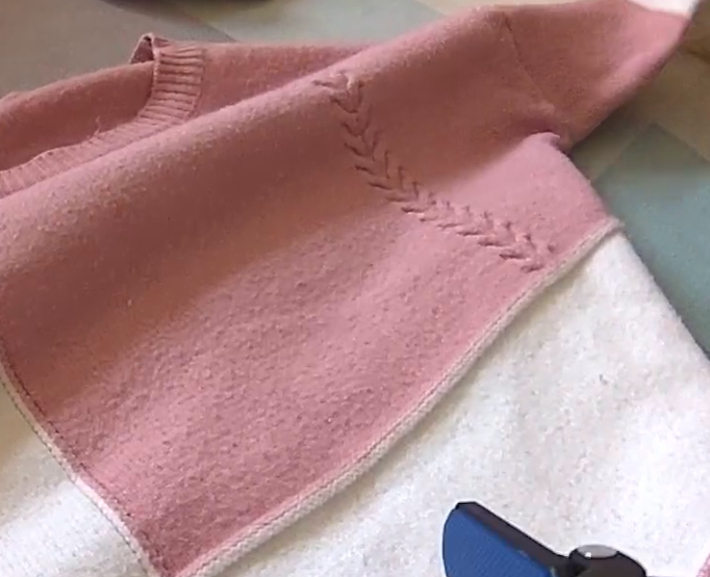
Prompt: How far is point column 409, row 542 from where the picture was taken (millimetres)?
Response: Somewhere near 180 millimeters.

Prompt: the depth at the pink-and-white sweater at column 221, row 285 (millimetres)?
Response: I'd estimate 249 millimeters.

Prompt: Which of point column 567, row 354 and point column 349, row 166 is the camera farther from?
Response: It's point column 349, row 166.

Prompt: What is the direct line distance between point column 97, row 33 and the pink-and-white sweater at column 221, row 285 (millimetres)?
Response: 228 millimeters

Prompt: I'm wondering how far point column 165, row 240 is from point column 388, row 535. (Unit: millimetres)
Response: Roughly 130 millimeters in a straight line.

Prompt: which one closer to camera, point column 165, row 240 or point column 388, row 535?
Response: It's point column 388, row 535.

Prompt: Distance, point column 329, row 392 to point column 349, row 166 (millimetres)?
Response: Estimated: 119 millimeters.

